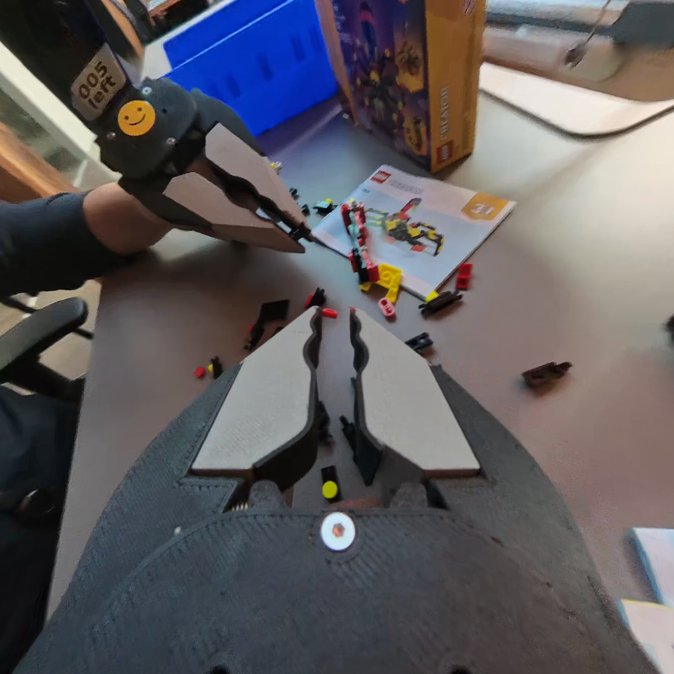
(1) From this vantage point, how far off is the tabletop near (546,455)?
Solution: 5.3 in.
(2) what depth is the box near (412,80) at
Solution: 8.3 in.
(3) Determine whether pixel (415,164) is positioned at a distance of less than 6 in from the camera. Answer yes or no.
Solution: No.
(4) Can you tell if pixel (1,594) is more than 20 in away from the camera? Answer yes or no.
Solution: No.
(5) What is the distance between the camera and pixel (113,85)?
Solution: 7.2 in.
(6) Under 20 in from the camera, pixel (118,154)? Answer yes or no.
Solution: Yes.
